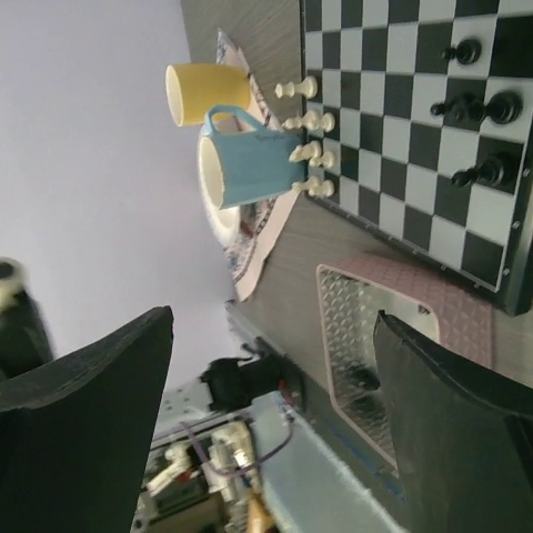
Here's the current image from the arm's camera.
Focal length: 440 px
1. Counting pixel columns from the left edge, does the board near [375, 61] come before the middle column?
No
2. If each half of the frame held a separate inventory, which half's inventory, right or left, would contain the board near [375, 61]?
Right
